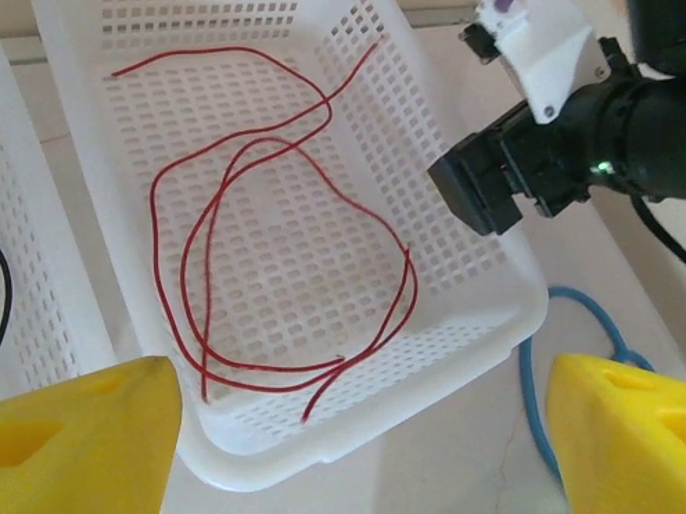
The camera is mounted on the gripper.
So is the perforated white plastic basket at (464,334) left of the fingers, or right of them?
right
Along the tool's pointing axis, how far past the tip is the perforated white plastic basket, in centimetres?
approx. 21.6 cm
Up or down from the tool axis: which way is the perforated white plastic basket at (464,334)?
down
